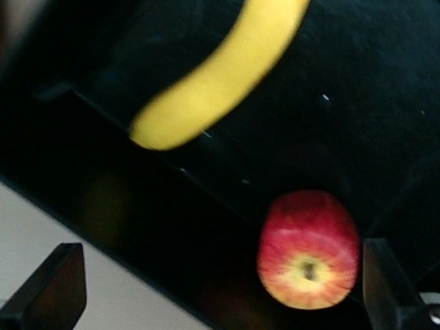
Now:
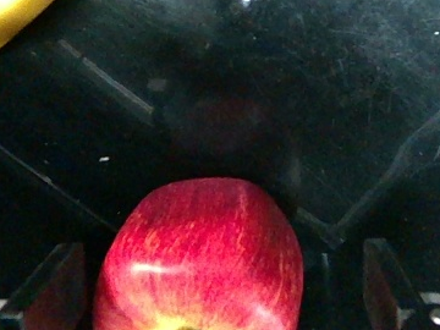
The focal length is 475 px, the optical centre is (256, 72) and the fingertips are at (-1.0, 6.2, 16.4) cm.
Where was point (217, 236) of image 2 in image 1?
[320, 217]
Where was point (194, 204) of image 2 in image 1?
[305, 202]
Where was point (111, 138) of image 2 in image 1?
[249, 171]
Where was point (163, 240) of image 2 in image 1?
[294, 218]
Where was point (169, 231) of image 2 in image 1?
[296, 215]
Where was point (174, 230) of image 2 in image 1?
[299, 214]
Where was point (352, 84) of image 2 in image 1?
[380, 139]
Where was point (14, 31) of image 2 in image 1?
[215, 121]
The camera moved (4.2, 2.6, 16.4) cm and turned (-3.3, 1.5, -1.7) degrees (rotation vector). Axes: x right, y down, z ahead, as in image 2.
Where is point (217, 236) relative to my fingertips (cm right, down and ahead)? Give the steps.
Same point in image 1: (320, 217)
Lens distortion: small
With the camera's turn undone = (320, 217) rotated by (3.3, -1.5, 1.7) degrees = (303, 189)
Disparity in x = 303 - 217 = 86 px
Pixels from centre = 303 - 256 = 47 px
Depth = (focal length · move right - pixels from centre · move ahead) / disparity = (475 · 4.2 - 47 · 16.4) / 86 = (1995 - 770.8) / 86 = 1224.2 / 86 = 14.2 cm
Right of the camera = (x - centre x) · depth / focal length = (217 - 256) · 14.2 / 475 = -1.2 cm
Down from the camera = (y - centre y) · depth / focal length = (236 - 72) · 14.2 / 475 = 4.9 cm
From the fingertips = (right, down, depth) - fingertips = (-1.2, 4.9, 14.2) - (-1.0, 6.2, 16.4) = (-0.2, -1.3, -2.2) cm
Is that point where the fingertips would close? maybe
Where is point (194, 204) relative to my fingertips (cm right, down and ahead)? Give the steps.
Same point in image 1: (305, 202)
Lens distortion: small
With the camera's turn undone = (305, 202) rotated by (3.3, -1.5, 1.7) degrees = (288, 174)
Disparity in x = 288 - 194 = 94 px
Pixels from centre = 288 - 256 = 32 px
Depth = (focal length · move right - pixels from centre · move ahead) / disparity = (475 · 4.2 - 32 · 16.4) / 94 = (1995 - 524.8) / 94 = 1470.2 / 94 = 15.6 cm
Right of the camera = (x - centre x) · depth / focal length = (194 - 256) · 15.6 / 475 = -2.0 cm
Down from the camera = (y - centre y) · depth / focal length = (204 - 72) · 15.6 / 475 = 4.3 cm
From the fingertips = (right, down, depth) - fingertips = (-2.0, 4.3, 15.6) - (-1.0, 6.2, 16.4) = (-1.0, -1.9, -0.8) cm
Is that point where the fingertips would close? no
